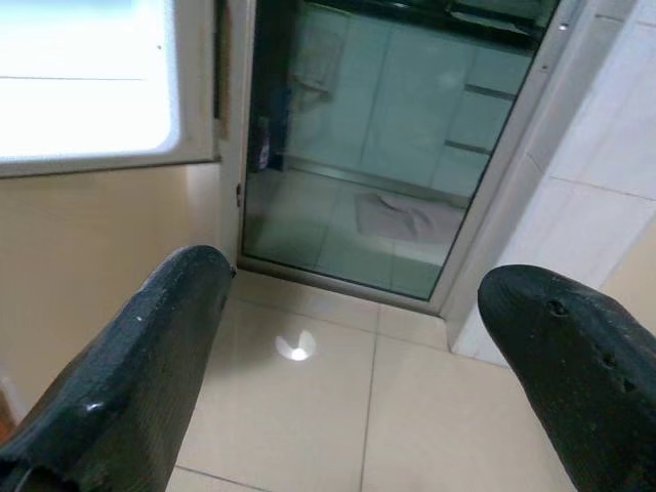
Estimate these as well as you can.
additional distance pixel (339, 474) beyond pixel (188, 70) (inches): 19
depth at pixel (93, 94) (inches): 14
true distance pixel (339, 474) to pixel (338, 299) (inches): 19
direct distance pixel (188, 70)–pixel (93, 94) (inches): 3
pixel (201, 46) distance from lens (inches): 14
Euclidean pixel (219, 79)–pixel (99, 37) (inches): 5
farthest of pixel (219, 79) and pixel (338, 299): pixel (338, 299)
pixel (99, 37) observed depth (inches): 14
